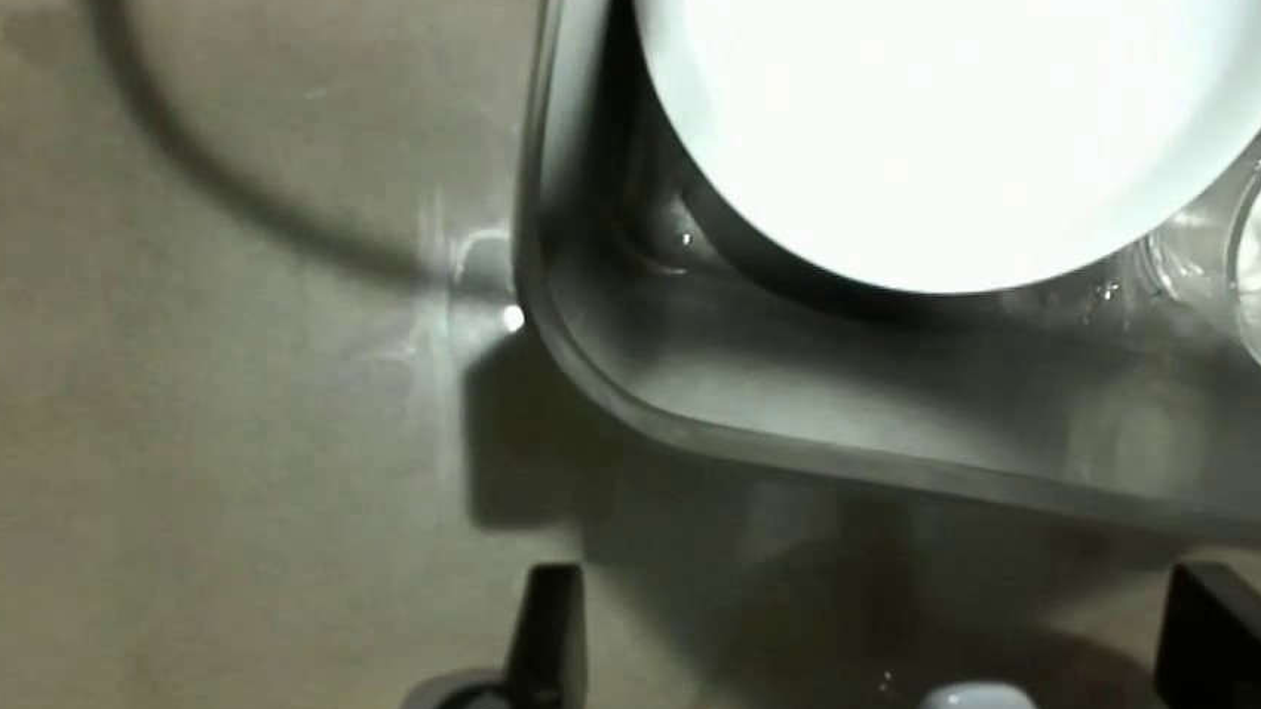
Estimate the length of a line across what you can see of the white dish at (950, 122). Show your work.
Physical size ≈ 13.7 cm
Opposite edges: (677, 131), (1257, 131)
Apparent size = 1257 - 677 = 580 px
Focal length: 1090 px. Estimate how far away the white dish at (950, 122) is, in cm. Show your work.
Distance from the camera = focal length × physical size / apparent size = 1090 × 13.7 / 580 = 25.7 cm
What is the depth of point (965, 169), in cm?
27.0
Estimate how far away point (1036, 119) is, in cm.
26.7
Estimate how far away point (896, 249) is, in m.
0.28
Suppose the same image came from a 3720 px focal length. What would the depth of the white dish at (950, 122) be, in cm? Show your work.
Distance from the camera = focal length × physical size / apparent size = 3720 × 13.7 / 580 = 87.9 cm
